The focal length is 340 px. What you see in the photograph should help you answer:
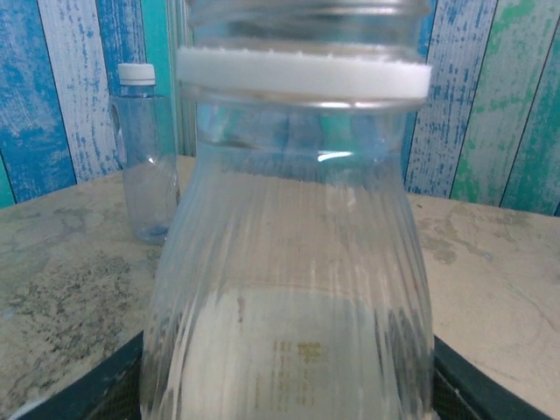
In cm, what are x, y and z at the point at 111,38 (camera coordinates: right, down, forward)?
(-28.5, -28.9, 56.7)

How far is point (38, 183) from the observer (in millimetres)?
496

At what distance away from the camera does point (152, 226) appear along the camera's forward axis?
1.199ft

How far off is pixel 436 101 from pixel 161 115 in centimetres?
44.9

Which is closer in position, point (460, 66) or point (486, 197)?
point (460, 66)

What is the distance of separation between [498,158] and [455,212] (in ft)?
0.47

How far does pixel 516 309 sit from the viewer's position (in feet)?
0.98

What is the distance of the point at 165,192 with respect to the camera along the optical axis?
0.36 meters

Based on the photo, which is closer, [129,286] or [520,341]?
[520,341]

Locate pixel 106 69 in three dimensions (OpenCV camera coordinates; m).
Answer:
(-0.295, -0.237, 0.569)

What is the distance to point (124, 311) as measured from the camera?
0.27 m

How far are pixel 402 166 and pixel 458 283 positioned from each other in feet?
1.09

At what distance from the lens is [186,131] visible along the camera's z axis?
0.76 metres

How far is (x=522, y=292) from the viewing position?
323mm

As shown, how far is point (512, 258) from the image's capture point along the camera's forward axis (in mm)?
383

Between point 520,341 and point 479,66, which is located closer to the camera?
point 520,341

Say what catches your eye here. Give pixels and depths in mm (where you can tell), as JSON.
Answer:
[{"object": "ribbed bottle", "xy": [289, 262]}, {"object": "white cap", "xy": [136, 74], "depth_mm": 311}, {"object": "white collar", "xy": [302, 77]}]

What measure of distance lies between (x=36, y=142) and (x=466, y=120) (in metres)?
0.66
